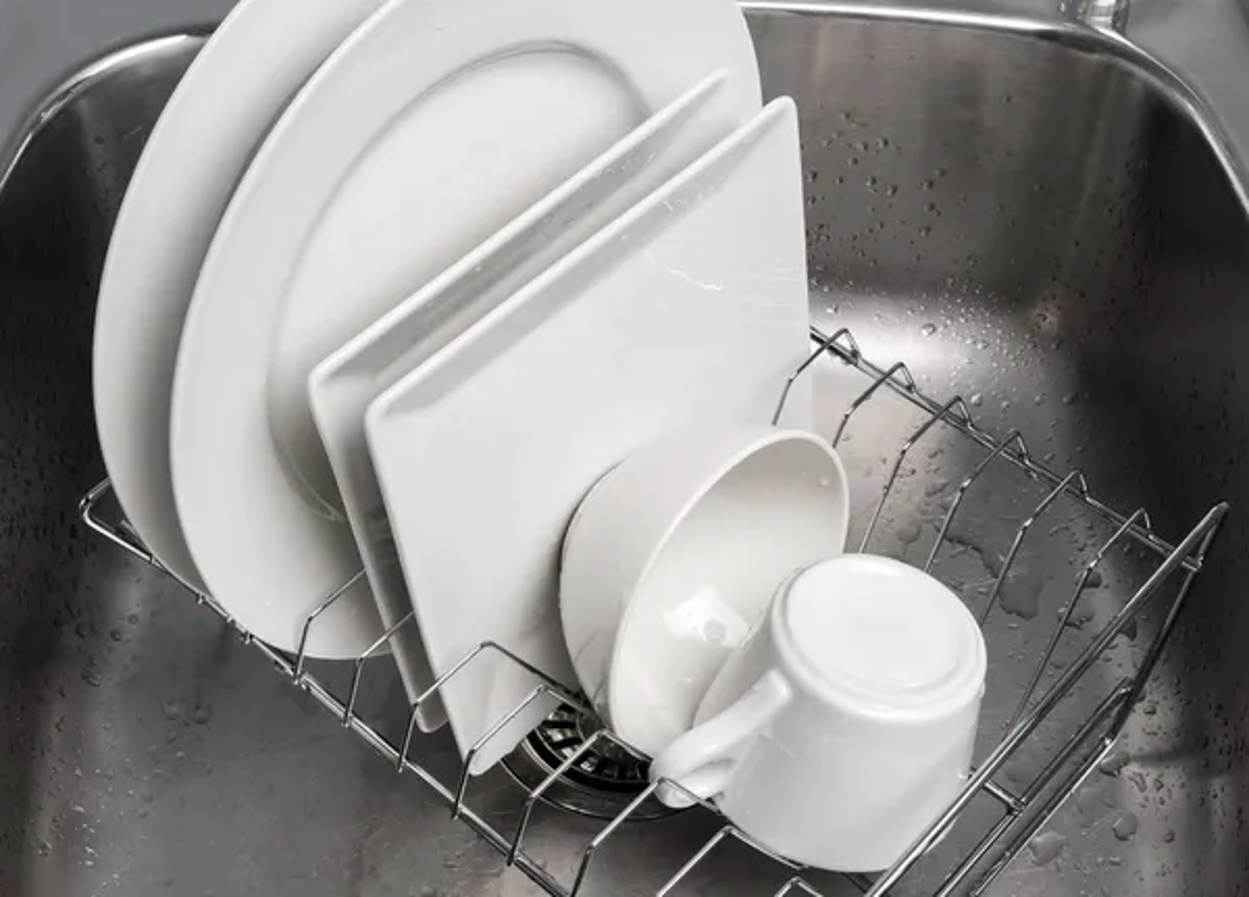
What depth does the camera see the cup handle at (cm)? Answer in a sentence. The camera is separated from the cup handle by 71.5 centimetres.
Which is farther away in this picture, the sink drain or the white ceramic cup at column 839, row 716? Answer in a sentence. Between the sink drain and the white ceramic cup at column 839, row 716, the object deeper in the scene is the sink drain.
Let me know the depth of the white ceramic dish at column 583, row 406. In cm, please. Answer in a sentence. The distance between the lens and the white ceramic dish at column 583, row 406 is 77.1 centimetres.
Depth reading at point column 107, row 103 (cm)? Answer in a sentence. The distance from the camera to point column 107, row 103 is 93.1 centimetres.
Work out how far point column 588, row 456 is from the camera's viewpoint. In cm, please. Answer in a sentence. By my estimate, point column 588, row 456 is 77.9 centimetres from the camera.
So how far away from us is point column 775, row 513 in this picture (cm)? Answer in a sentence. Along the camera's viewing axis, point column 775, row 513 is 81.3 centimetres out.
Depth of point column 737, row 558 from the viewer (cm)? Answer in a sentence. The camera is separated from point column 737, row 558 by 81.5 centimetres.
